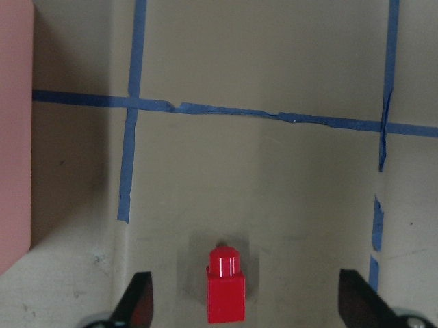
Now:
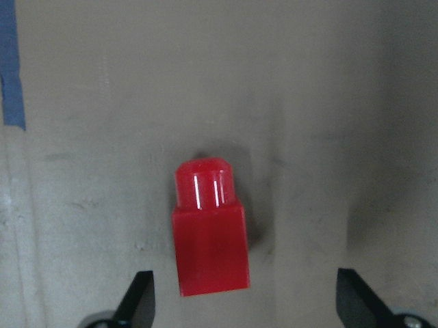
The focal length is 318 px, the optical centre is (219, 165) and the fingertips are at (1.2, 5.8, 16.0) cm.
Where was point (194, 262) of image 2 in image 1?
[217, 305]
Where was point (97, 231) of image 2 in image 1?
[160, 283]
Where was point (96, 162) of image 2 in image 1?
[164, 244]
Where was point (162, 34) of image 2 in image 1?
[208, 178]
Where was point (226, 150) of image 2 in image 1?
[236, 242]
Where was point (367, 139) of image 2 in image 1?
[313, 240]
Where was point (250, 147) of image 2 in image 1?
[249, 241]
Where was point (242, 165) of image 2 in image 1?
[244, 250]
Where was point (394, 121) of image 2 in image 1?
[329, 231]
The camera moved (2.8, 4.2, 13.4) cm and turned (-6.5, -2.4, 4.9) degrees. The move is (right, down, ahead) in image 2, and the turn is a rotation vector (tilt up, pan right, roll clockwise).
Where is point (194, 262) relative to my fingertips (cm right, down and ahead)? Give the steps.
In image 1: (217, 305)
Lens distortion: small
Without the rotation = (217, 305) rotated by (6.5, 2.4, -4.9) degrees = (240, 263)
Parallax in x = 240 − 194 = 46 px
Pixels from centre = 240 − 219 = 21 px
Depth = (focal length × move right − pixels from centre × move ahead) ÷ parallax = (318 × 2.8 − 21 × 13.4) ÷ 46 = (890.4 − 281.4) ÷ 46 = 609 ÷ 46 = 13.2 cm
Right of the camera = (x − centre x) × depth ÷ focal length = (194 − 219) × 13.2 ÷ 318 = -1.0 cm
Down from the camera = (y − centre y) × depth ÷ focal length = (262 − 165) × 13.2 ÷ 318 = 4.0 cm
From the fingertips = (right, down, depth) − fingertips = (-1.0, 4.0, 13.2) − (1.2, 5.8, 16.0) = (-2.2, -1.8, -2.8) cm
Would the fingertips close on that exact spot? no
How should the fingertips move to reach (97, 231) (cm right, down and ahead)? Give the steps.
In image 1: (160, 283)
Lens distortion: small
Without the rotation = (160, 283) rotated by (6.5, 2.4, -4.9) degrees = (184, 247)
Parallax in x = 184 − 97 = 87 px
Pixels from centre = 184 − 219 = -35 px
Depth = (focal length × move right − pixels from centre × move ahead) ÷ parallax = (318 × 2.8 − (-35) × 13.4) ÷ 87 = (890.4 − (-469)) ÷ 87 = 1359.4 ÷ 87 = 15.6 cm
Right of the camera = (x − centre x) × depth ÷ focal length = (97 − 219) × 15.6 ÷ 318 = -6.0 cm
Down from the camera = (y − centre y) × depth ÷ focal length = (231 − 165) × 15.6 ÷ 318 = 3.2 cm
From the fingertips = (right, down, depth) − fingertips = (-6.0, 3.2, 15.6) − (1.2, 5.8, 16.0) = (-7.2, -2.6, -0.4) cm
Would the fingertips close on that exact spot? no
